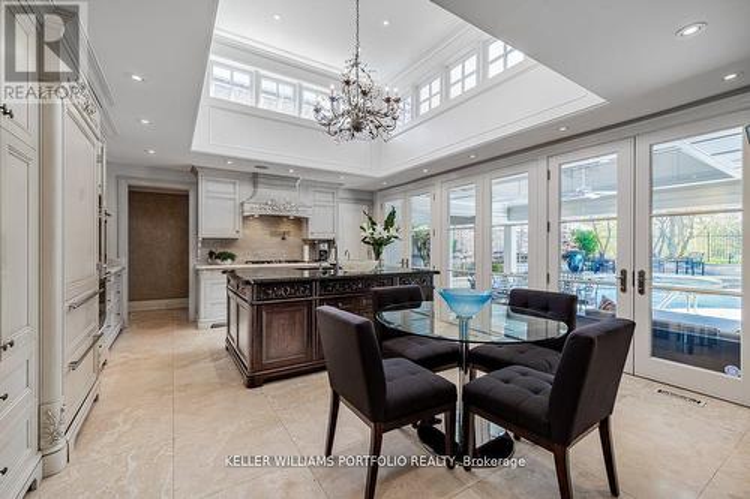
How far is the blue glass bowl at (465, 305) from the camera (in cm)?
222.1
